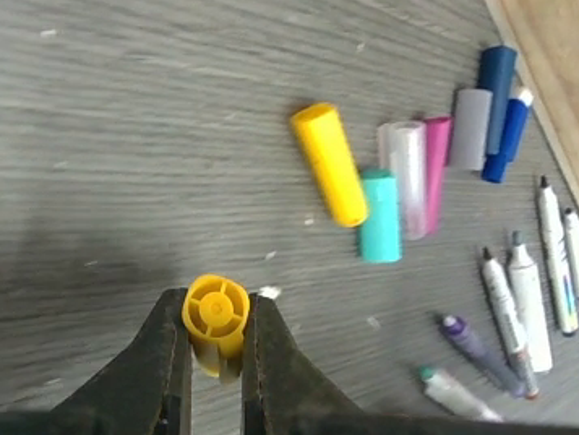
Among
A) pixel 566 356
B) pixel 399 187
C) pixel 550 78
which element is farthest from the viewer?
pixel 566 356

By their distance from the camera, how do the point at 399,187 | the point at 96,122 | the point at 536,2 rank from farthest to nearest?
the point at 536,2, the point at 399,187, the point at 96,122

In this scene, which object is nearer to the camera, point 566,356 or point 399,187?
point 399,187

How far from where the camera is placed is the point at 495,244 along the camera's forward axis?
311 mm

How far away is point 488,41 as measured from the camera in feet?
0.876

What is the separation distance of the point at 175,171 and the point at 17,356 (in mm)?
56

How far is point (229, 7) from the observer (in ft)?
0.510

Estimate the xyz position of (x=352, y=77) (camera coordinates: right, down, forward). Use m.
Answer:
(0.019, -0.043, 0.199)

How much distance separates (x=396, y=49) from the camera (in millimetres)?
216

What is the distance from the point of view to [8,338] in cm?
12.4

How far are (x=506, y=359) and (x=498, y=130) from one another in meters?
0.146

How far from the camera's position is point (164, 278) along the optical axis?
0.154 m

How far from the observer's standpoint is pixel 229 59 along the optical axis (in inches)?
6.24

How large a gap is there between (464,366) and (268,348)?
0.741 feet

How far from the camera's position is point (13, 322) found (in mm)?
124

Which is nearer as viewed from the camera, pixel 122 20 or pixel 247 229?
pixel 122 20

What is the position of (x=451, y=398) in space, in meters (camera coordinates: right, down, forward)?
(0.071, 0.080, 0.285)

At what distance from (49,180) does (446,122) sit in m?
0.150

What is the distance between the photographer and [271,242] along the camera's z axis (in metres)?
0.184

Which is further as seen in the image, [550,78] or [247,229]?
[550,78]

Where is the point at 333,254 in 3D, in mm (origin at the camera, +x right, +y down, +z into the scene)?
(14, 12, 209)

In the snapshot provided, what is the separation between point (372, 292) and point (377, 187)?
0.045m

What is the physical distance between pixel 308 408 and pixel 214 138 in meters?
0.091
